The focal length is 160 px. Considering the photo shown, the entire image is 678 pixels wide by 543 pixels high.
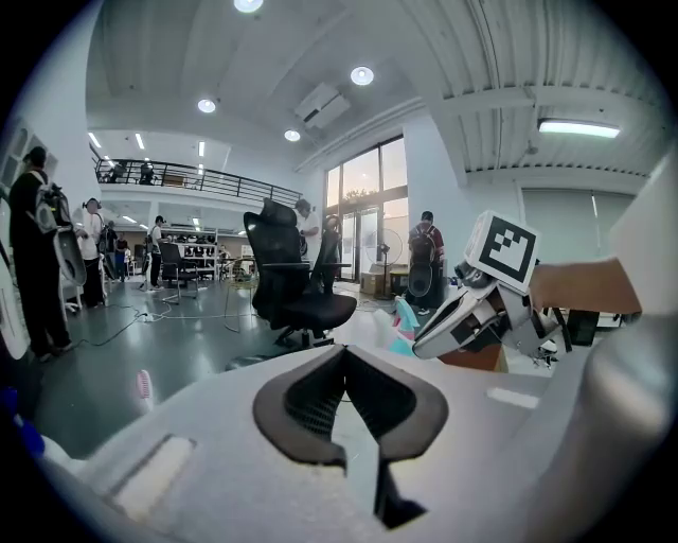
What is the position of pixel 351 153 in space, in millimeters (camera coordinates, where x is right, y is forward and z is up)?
(336, 4692, 3831)

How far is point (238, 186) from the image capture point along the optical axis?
4.462 metres

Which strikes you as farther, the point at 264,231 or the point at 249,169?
the point at 249,169

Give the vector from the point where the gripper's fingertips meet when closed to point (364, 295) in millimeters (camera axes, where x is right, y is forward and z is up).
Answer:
(504, 3272, -541)

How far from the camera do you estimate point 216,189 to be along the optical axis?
13.432 ft

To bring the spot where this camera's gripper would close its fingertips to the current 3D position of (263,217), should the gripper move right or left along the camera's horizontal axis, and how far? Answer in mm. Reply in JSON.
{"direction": "left", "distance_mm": 501}

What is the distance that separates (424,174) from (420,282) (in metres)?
2.591

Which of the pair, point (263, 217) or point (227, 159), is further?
point (227, 159)

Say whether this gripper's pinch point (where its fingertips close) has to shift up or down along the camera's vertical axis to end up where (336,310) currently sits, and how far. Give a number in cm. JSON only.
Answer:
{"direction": "down", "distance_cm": 17.5}

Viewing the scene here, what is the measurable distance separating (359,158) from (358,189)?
1.152 meters

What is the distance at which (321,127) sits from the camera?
13.534 feet

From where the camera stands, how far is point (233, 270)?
469.5cm

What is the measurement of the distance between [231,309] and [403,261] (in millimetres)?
3680

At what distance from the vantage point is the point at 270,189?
17.146 feet

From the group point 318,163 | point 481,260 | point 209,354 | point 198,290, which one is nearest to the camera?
point 481,260

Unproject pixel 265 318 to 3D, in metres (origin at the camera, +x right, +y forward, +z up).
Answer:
(-0.417, 0.813, -0.282)

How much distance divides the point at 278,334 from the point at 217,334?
23.53 inches

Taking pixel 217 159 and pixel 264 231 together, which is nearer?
pixel 264 231

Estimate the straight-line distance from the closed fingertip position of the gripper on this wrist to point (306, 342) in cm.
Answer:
100.4

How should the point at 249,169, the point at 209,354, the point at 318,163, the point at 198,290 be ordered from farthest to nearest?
the point at 318,163
the point at 249,169
the point at 198,290
the point at 209,354

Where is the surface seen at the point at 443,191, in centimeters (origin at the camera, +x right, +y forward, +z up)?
(211.5, 280.7, 158.0)

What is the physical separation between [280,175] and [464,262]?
6.758 metres

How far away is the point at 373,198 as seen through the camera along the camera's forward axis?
431.4 centimetres

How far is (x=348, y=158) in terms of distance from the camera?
4951mm

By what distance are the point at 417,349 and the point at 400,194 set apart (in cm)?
432.5

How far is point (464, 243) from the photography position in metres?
2.618

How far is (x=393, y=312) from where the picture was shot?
2.310 meters
